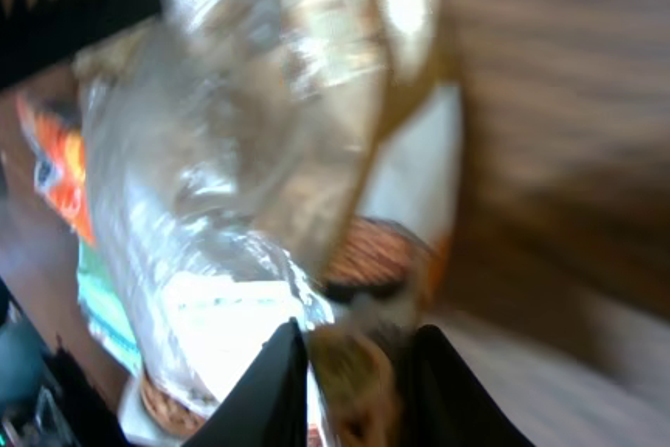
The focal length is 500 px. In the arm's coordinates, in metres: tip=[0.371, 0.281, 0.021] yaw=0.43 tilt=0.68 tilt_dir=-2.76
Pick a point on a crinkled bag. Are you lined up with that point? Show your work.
Crinkled bag: at (239, 154)
Where the gripper would land if it went straight down: (373, 350)
Error right in the image ≈ -0.049 m
Error up in the image ≈ 0.025 m
Image right, in the arm's axes = (cos(yaw), sin(yaw)) = (cos(0.43), sin(0.43)) = (0.909, 0.417)
Image up, in the arm's axes = (-sin(yaw), cos(yaw)) = (-0.417, 0.909)
Move = error right × image right + error up × image up = -0.049 × (0.909, 0.417) + 0.025 × (-0.417, 0.909) = (-0.055, 0.002) m
Target = tip + move = (0.371, 0.281) + (-0.055, 0.002) = (0.316, 0.283) m
Distance to move = √((-0.055)² + 0.002²) = 0.055 m
Lined up (within 0.02 m)? 0.055 ≥ 0.02, so no
